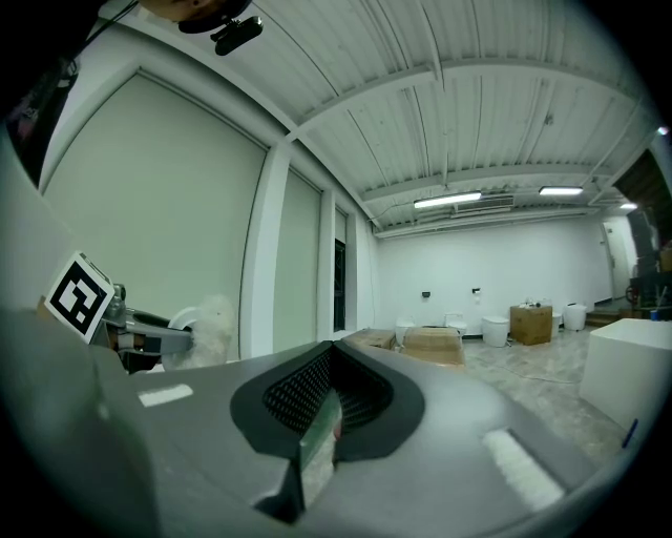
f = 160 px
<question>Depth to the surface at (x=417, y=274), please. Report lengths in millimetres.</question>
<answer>The depth is 3229 mm.</answer>
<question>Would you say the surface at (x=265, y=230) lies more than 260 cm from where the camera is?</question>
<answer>no</answer>
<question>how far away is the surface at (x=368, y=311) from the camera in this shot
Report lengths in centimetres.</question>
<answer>Approximately 274.5 cm.</answer>
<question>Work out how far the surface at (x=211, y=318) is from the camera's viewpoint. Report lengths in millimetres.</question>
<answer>I'd estimate 164 mm.</answer>
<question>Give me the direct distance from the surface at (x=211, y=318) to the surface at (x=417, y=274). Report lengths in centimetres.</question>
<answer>363.1 cm</answer>
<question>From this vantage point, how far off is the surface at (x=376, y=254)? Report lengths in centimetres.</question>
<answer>Approximately 347.6 cm.</answer>
